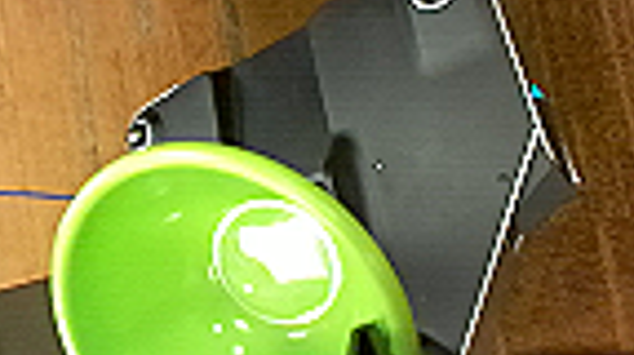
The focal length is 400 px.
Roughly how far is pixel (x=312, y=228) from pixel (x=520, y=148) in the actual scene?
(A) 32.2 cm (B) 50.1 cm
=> (A) 32.2 cm
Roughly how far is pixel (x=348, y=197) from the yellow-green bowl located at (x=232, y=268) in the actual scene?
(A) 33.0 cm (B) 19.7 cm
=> (A) 33.0 cm
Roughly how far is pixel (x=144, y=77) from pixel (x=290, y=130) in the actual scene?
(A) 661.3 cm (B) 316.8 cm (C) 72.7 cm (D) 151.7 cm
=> (C) 72.7 cm
